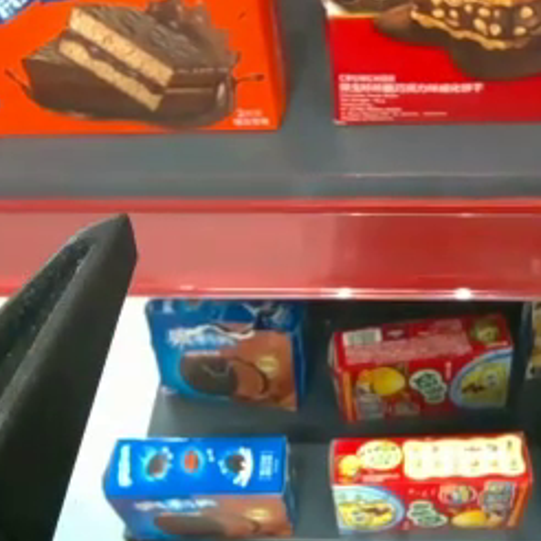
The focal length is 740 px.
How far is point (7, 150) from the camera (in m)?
0.289
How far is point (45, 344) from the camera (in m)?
0.095
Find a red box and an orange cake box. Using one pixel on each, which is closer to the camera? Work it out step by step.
Red box: at (416, 480), depth ≈ 52.4 cm
Orange cake box: at (1, 7), depth ≈ 25.0 cm
Compare the depths: 25.0 < 52.4
Closer: orange cake box
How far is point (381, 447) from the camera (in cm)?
54.2
